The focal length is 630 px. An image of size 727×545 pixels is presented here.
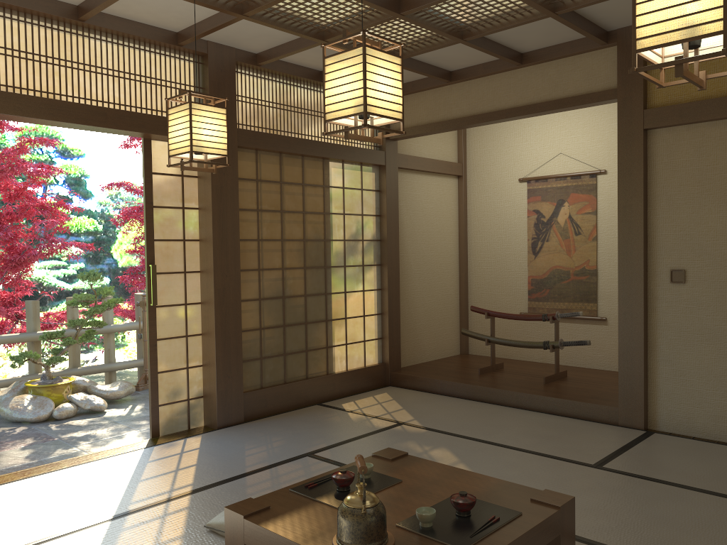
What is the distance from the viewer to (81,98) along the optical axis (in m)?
4.21

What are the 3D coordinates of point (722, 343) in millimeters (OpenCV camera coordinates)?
(2490, 490, 4367)

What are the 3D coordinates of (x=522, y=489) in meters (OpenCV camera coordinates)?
(0.67, 0.92, 2.67)

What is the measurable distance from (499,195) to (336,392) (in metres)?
2.91

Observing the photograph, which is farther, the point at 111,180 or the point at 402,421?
the point at 111,180

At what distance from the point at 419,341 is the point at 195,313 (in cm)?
273

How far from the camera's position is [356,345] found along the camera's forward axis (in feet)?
20.2

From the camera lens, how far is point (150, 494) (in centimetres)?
357

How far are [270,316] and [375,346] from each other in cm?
139

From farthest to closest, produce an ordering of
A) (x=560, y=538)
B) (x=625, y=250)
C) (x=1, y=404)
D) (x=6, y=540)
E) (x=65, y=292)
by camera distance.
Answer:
(x=65, y=292)
(x=1, y=404)
(x=625, y=250)
(x=6, y=540)
(x=560, y=538)

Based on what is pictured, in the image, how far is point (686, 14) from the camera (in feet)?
5.06

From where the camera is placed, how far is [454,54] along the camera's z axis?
527 cm

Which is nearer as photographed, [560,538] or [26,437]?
[560,538]

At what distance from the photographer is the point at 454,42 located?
15.3 ft

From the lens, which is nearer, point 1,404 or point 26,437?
point 26,437

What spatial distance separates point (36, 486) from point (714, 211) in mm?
4734

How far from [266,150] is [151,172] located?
3.28 feet

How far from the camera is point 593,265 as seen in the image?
6341 mm

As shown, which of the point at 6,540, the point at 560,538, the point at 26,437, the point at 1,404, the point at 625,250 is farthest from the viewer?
the point at 1,404

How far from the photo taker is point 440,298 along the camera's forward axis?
7132 mm

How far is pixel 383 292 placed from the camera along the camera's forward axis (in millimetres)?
6400

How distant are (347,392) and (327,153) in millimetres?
2249

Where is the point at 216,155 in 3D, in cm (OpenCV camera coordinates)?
(-74, -59, 318)
